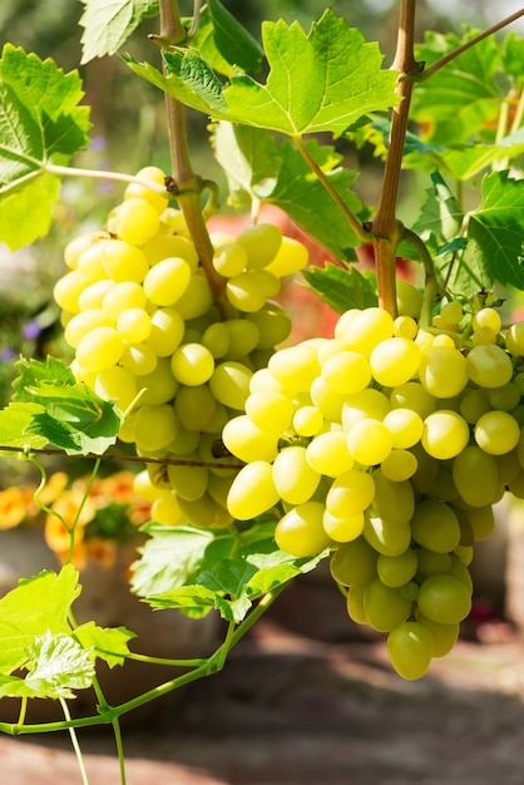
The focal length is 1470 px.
Judge whether the grape bunch at <174, 340> lies more than 60 inches away from the camera.
(A) Yes
(B) No
B

Estimate the distance between the camera and the grape leaf at <341, 287>.
(A) 18.3 inches
(B) 11.5 inches
(C) 7.2 inches
(D) 29.2 inches
D

Estimate depth: the green grape at <410, 648>.
(A) 11.7 inches
(B) 17.1 inches
(C) 25.1 inches
C

Let me know the depth of the yellow-green grape at <295, 475>.
(A) 12.0 inches
(B) 24.9 inches
B

How far back from the lens is the spot at <198, 256>?
(A) 7.9 inches
(B) 15.0 inches
(C) 4.2 inches
(D) 28.5 inches
D

